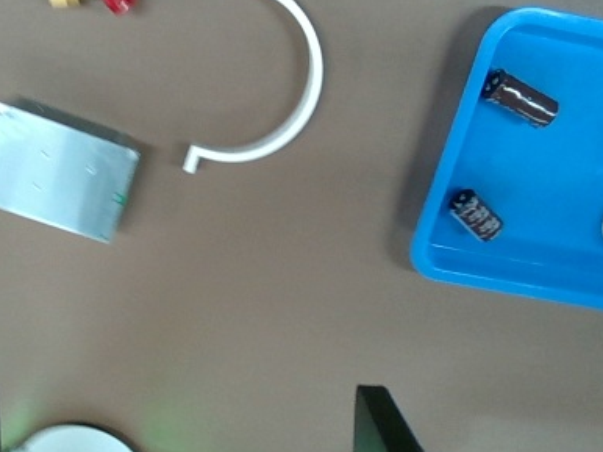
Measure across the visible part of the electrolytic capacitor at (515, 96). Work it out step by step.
Real span ≈ 6.8 cm
Edge pixels: (485, 79), (553, 118)
Span in the image = √((553 - 485)² + (118 - 79)²) = 78 px
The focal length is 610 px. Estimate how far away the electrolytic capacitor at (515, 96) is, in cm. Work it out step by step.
Distance from the camera = focal length × real span / span in the image = 610 × 6.8 / 78 = 53.2 cm
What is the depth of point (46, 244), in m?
0.62
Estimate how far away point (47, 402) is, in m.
0.69
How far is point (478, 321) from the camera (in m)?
0.65
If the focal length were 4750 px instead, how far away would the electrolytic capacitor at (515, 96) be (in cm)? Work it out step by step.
Distance from the camera = focal length × real span / span in the image = 4750 × 6.8 / 78 = 414.1 cm
